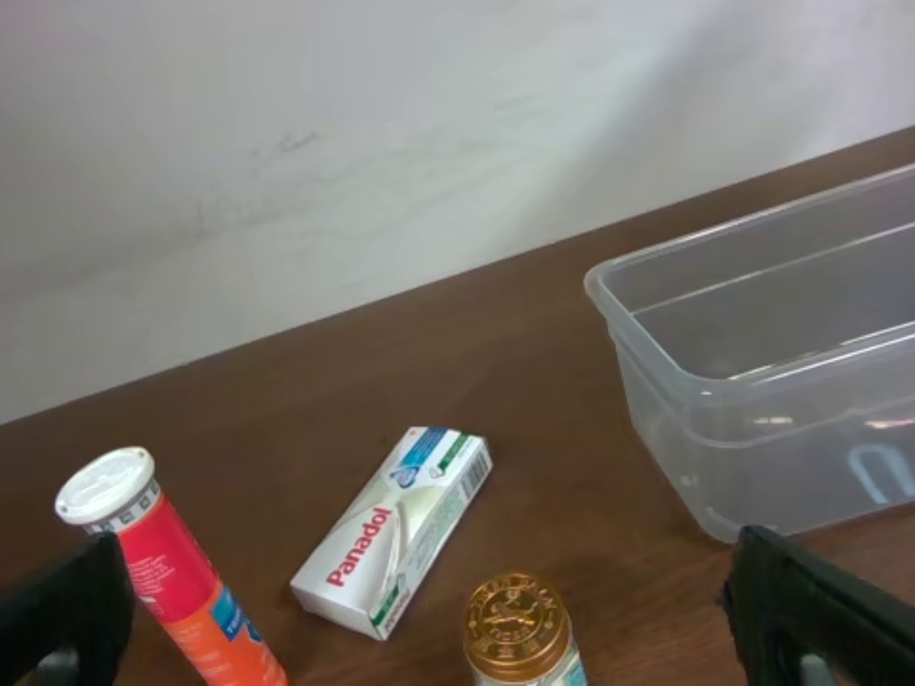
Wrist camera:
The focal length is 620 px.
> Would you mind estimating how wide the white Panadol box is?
about 51 millimeters
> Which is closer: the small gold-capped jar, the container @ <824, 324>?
the small gold-capped jar
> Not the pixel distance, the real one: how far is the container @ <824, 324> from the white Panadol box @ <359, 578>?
about 295 millimeters
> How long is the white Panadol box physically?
about 119 millimeters
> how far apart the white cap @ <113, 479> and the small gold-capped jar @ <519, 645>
about 146 millimeters
